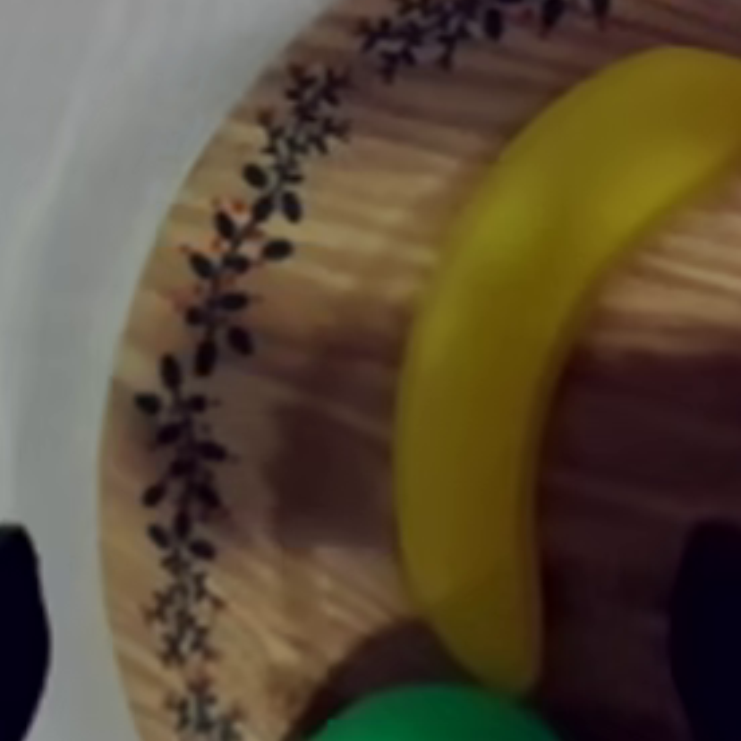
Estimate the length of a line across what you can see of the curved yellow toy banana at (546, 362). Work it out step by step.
Physical size ≈ 12.8 cm
Endpoints: (412, 592), (727, 57)
Size in the image = √((727 - 412)² + (592 - 57)²) = 621 px
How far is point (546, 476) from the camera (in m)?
0.228
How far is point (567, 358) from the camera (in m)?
0.210
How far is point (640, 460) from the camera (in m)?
0.222
